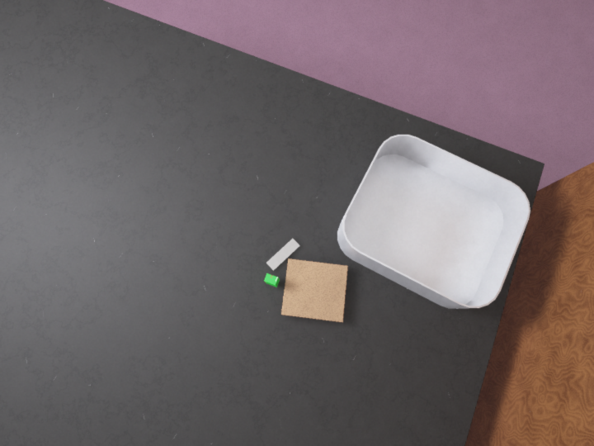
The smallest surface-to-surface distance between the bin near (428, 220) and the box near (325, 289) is 0.019 metres.
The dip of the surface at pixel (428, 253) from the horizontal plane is 0°.
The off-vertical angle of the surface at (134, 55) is 90°.
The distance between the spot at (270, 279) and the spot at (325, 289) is 0.111 metres.
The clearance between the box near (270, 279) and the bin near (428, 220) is 0.140 metres.
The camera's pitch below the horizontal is 76°.
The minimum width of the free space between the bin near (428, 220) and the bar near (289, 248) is 0.079 metres.
